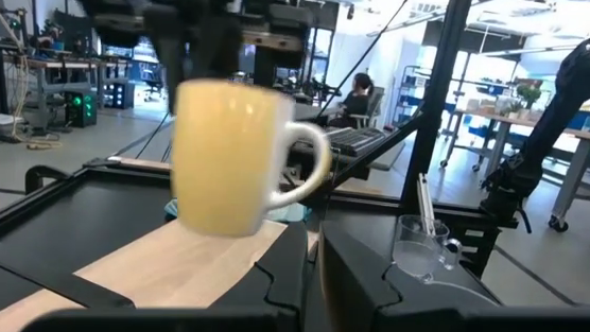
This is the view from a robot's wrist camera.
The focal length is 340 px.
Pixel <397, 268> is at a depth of 7.3 centimeters.
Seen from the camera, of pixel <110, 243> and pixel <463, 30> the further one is pixel <463, 30>.
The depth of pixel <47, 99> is 380.6 centimeters.
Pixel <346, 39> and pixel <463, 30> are 394.5 centimeters apart.
